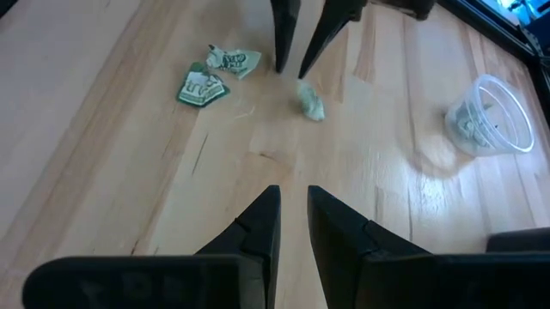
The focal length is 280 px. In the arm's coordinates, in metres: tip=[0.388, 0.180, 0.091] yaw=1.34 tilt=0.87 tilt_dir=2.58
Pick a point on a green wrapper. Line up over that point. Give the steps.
Green wrapper: pixel (203, 89)
Where the gripper would land: (236, 238)
Error right in the picture ≈ -0.036 m
Error up in the picture ≈ 0.110 m
Picture right, in the arm's axes = (cos(yaw), sin(yaw)) = (cos(1.34), sin(1.34)) = (0.229, 0.973)
Picture up, in the arm's axes = (-sin(yaw), cos(yaw)) = (-0.973, 0.229)
Move = error right × picture right + error up × picture up = -0.036 × (0.229, 0.973) + 0.110 × (-0.973, 0.229) = (-0.115, -0.010) m
Target = tip + move = (0.388, 0.180) + (-0.115, -0.010) = (0.273, 0.170) m
Distance to move = √((-0.115)² + (-0.010)²) = 0.115 m
Lined up to begin with (within 0.02 m)? 0.115 ≥ 0.02, so no
